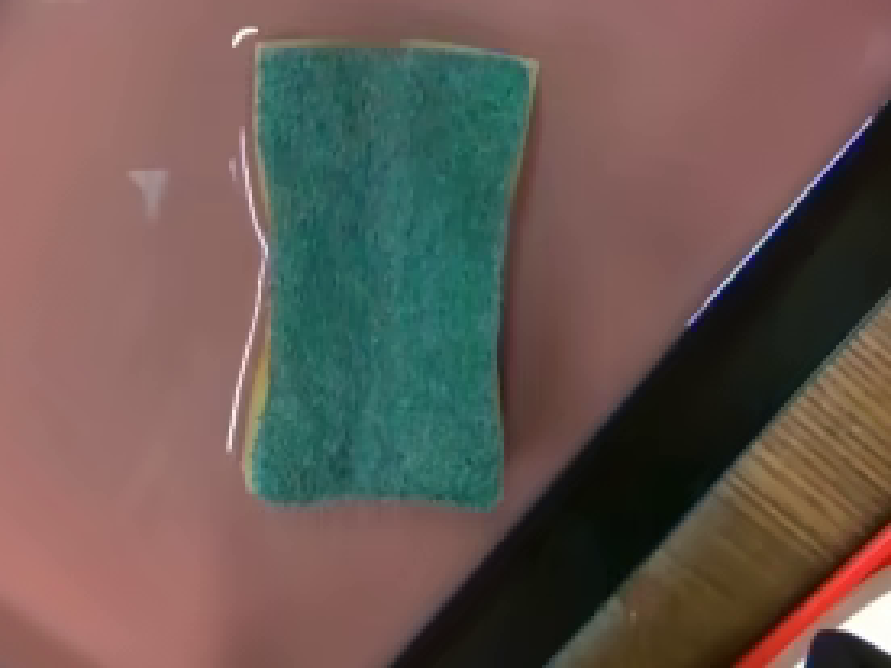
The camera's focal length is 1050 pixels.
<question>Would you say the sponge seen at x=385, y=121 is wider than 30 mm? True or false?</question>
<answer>True</answer>
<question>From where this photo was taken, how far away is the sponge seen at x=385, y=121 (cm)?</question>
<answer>19.9 cm</answer>
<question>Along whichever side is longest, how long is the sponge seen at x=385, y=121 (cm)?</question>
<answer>9.0 cm</answer>
